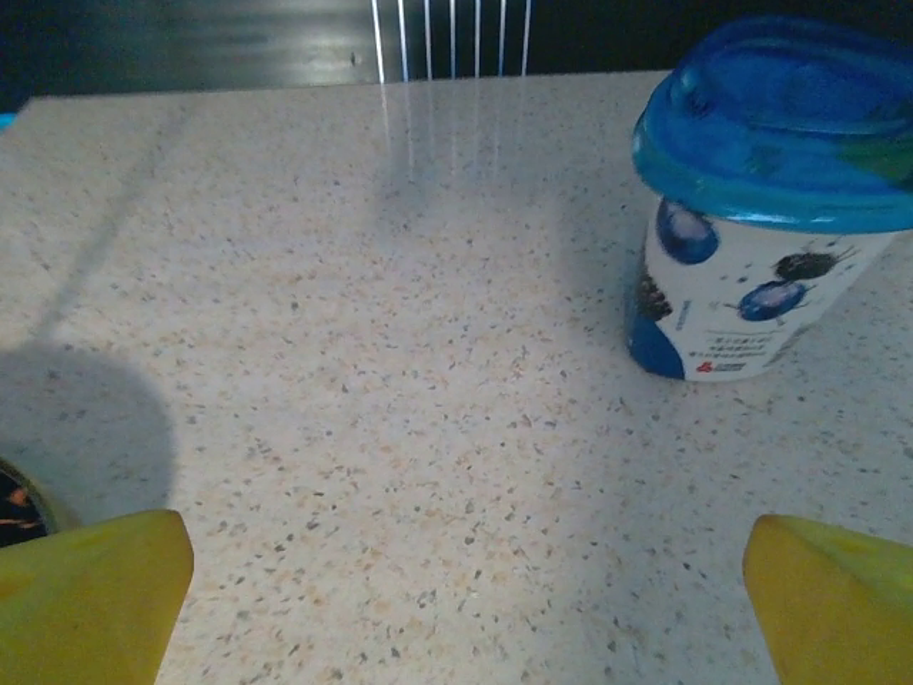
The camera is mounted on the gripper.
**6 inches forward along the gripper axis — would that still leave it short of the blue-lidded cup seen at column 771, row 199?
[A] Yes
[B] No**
[B]

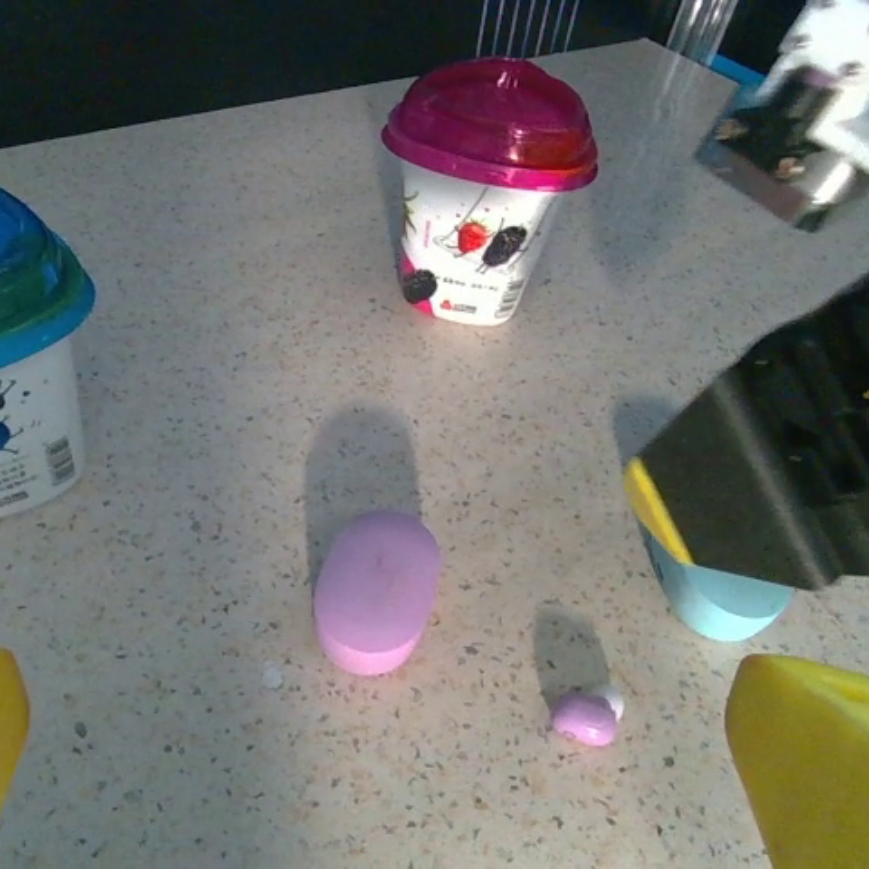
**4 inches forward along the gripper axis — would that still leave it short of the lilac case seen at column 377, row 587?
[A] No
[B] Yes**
[B]

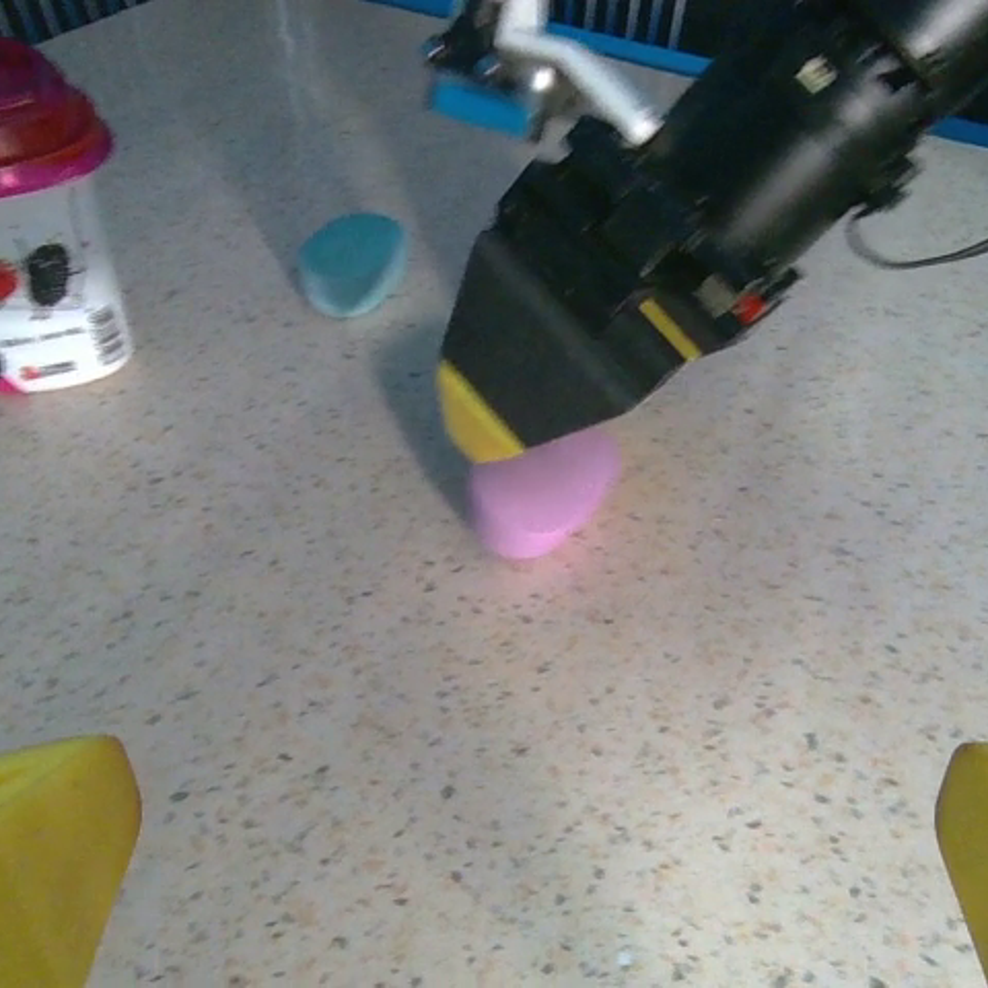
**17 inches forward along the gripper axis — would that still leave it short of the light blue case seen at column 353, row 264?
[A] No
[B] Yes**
[A]

